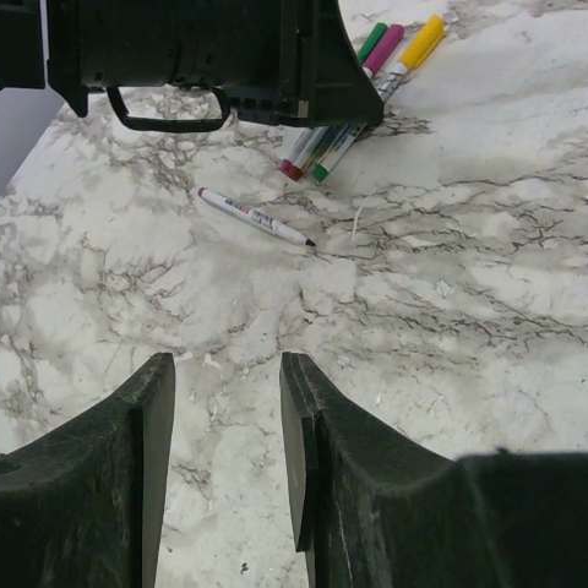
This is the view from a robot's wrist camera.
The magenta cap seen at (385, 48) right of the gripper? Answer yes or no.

Yes.

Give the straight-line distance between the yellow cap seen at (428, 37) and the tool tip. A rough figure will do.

Around 0.33 meters.

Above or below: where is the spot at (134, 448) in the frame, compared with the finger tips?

Below.

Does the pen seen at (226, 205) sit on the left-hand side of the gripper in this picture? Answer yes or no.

Yes.

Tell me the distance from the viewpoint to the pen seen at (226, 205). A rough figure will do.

Around 0.41 meters.

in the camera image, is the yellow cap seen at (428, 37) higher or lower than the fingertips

Higher.

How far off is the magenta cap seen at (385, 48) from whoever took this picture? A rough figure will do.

Around 0.39 meters.

